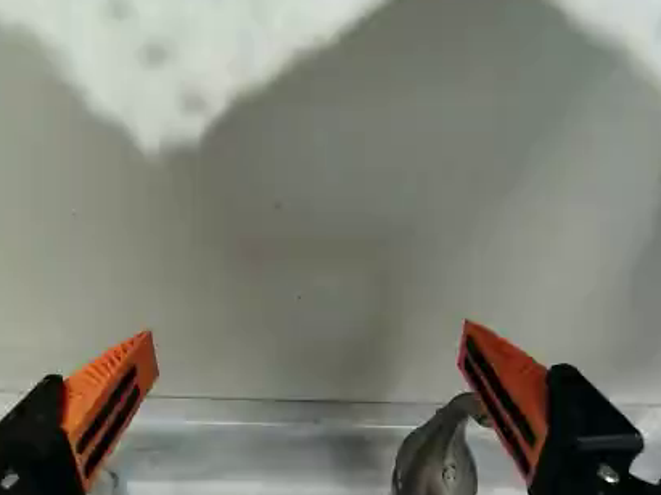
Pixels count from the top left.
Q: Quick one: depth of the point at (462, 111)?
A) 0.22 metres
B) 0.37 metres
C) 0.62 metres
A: A) 0.22 metres
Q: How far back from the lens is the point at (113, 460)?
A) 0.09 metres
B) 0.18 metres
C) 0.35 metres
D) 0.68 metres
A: C) 0.35 metres
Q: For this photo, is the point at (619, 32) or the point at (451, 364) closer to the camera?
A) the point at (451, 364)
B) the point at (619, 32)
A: B) the point at (619, 32)
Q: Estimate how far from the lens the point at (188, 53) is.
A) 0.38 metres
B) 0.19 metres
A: B) 0.19 metres
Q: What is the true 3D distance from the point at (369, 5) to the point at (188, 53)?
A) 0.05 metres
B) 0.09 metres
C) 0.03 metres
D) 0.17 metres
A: B) 0.09 metres
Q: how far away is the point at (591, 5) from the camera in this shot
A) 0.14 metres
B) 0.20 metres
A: B) 0.20 metres
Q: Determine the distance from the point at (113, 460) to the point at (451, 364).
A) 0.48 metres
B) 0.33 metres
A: B) 0.33 metres
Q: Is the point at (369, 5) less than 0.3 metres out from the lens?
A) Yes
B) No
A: A) Yes
